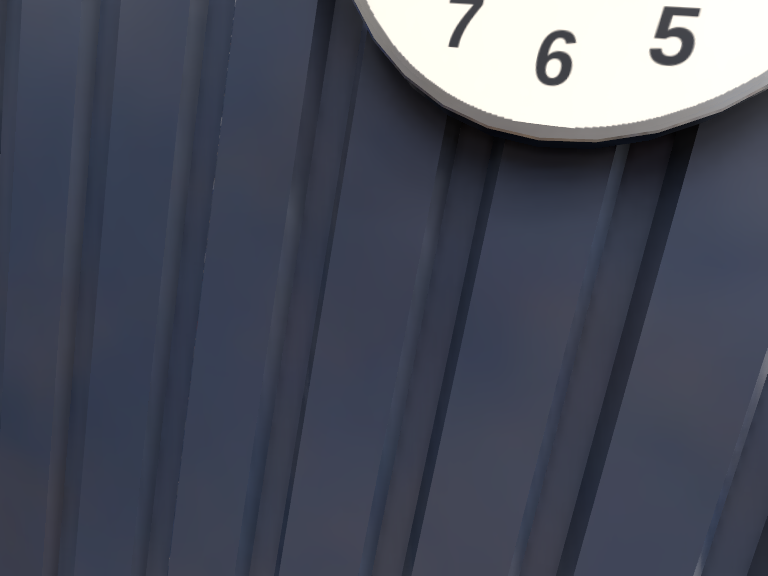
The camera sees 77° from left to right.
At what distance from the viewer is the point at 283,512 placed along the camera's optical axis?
1.549ft

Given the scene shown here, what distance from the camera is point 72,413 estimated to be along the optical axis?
0.541m

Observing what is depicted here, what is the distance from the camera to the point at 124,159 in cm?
46.8

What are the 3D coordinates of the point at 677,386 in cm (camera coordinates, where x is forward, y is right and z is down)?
(34.6, 21.1, 7.1)

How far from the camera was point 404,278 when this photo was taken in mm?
398

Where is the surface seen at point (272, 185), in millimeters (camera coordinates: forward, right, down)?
(424, -98, -90)

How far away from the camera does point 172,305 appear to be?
0.482 meters

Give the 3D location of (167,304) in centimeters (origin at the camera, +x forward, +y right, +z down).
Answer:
(47.9, -21.5, 1.6)

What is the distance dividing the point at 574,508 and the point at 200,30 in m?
0.525

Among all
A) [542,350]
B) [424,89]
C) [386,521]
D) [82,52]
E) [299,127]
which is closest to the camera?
[424,89]

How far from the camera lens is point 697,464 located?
1.142 ft

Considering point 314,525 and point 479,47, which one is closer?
point 479,47

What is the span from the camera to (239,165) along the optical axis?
432mm

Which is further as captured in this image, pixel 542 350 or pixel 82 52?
pixel 82 52

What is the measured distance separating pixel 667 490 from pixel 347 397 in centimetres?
25.7

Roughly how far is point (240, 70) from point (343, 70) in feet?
0.304

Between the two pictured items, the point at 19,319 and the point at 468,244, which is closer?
the point at 468,244

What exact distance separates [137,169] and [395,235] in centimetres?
26.6

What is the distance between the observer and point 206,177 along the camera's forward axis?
1.499 feet

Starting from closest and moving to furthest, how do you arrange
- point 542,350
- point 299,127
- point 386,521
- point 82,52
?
point 542,350
point 299,127
point 386,521
point 82,52

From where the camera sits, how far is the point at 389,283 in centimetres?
40.2

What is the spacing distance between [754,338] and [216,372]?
1.437 feet

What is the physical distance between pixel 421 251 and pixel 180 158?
0.817ft
